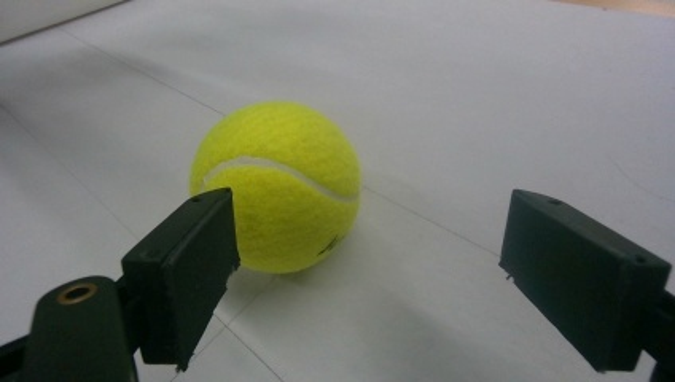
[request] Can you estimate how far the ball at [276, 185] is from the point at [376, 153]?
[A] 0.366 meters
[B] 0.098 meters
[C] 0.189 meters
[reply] [B] 0.098 meters
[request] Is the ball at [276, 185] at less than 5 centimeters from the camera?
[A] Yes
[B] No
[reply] [B] No
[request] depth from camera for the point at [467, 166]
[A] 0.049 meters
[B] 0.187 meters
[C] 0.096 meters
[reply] [B] 0.187 meters
